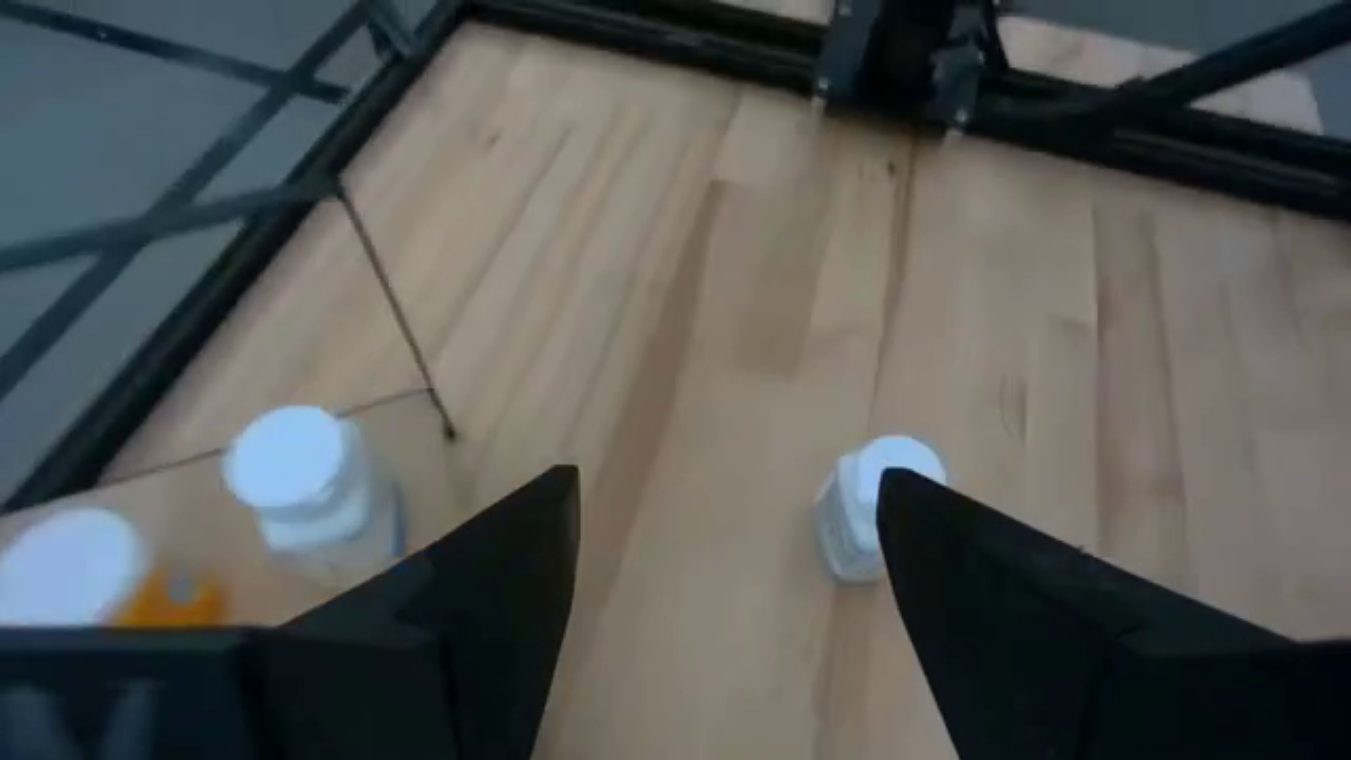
Quick one: the white cap near (283, 465) wider than 9.2 centimeters? Return a boolean.
False
In the picture, is the white cap near (283, 465) further left or further right than the white bottle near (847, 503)?
Left.
